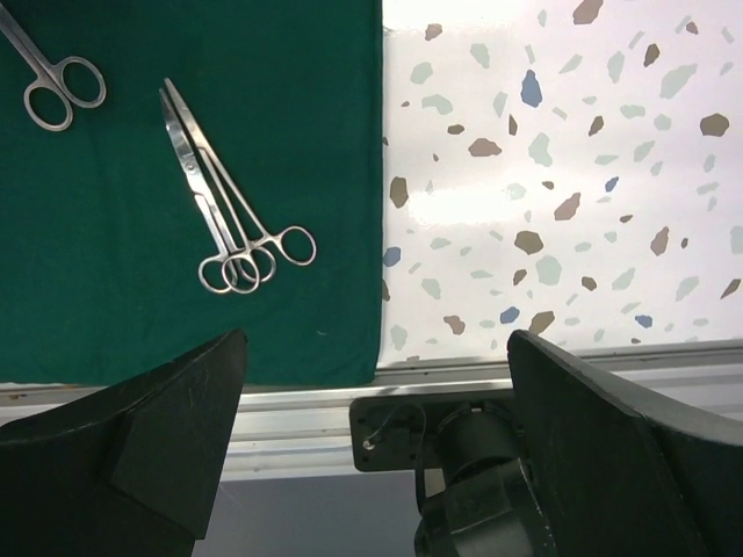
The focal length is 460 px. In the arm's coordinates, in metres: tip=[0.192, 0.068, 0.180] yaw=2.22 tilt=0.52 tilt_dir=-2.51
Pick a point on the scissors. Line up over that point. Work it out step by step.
Scissors: pixel (50, 74)
Going straight down, the gripper lands at: (376, 225)
Gap right in the image ≈ -0.195 m
Gap up in the image ≈ 0.094 m
Image right, in the arm's axes = (cos(yaw), sin(yaw)) = (cos(2.22), sin(2.22)) = (-0.605, 0.797)
Image up, in the arm's axes = (-sin(yaw), cos(yaw)) = (-0.797, -0.605)
Move = gap right · image right + gap up · image up = -0.195 · (-0.605, 0.797) + 0.094 · (-0.797, -0.605) = (0.043, -0.212) m
Goal = tip + move = (0.192, 0.068) + (0.043, -0.212) = (0.235, -0.144) m
Distance to move = √(0.043² + (-0.212)²) = 0.216 m
Lined up before the move (within 0.02 m)? 0.216 ≥ 0.02, so no
